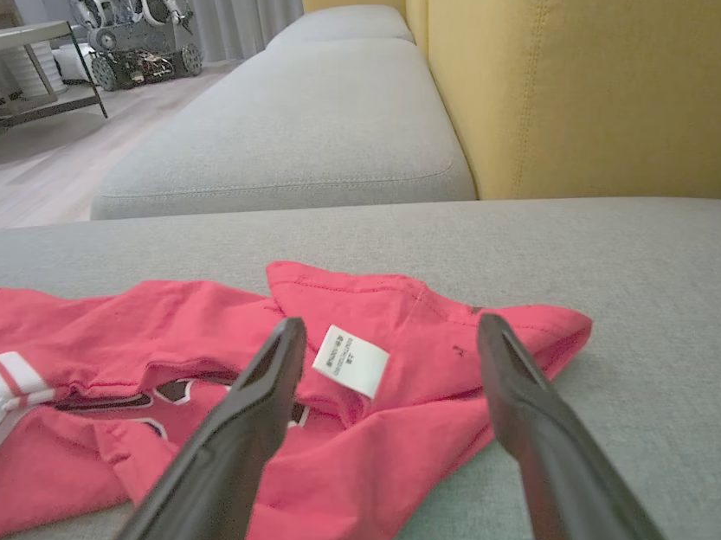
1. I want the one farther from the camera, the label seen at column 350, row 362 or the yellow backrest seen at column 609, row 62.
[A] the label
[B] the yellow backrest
B
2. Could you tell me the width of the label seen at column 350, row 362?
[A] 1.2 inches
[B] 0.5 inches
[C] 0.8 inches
A
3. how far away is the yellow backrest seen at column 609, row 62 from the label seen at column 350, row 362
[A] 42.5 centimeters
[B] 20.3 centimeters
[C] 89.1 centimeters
A
